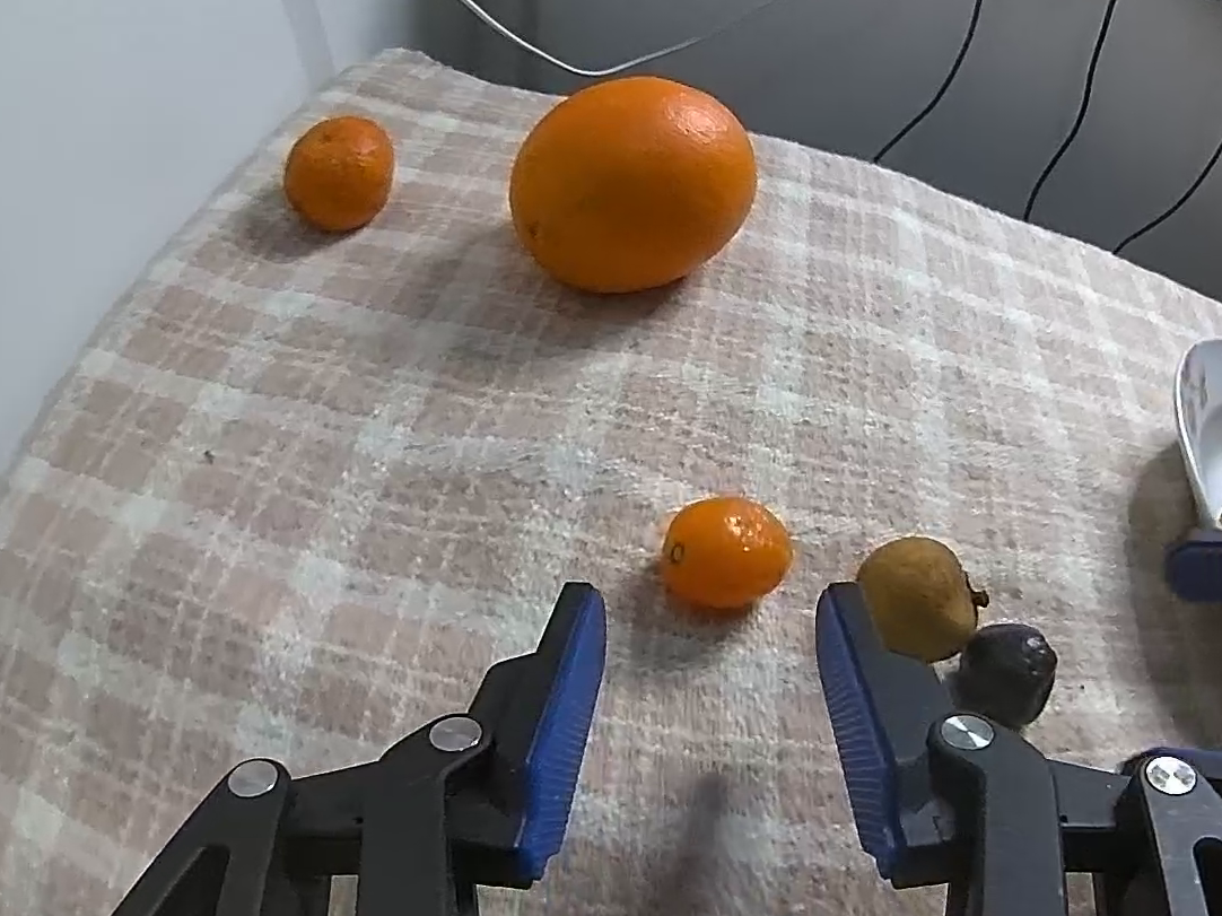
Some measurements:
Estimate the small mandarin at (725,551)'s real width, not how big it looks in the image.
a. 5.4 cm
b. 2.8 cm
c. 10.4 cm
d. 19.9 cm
b
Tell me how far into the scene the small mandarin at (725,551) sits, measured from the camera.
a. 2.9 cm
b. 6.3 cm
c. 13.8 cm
c
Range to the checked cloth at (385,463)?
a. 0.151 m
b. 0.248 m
a
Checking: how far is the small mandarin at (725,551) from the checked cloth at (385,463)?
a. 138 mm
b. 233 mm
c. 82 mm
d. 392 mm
c
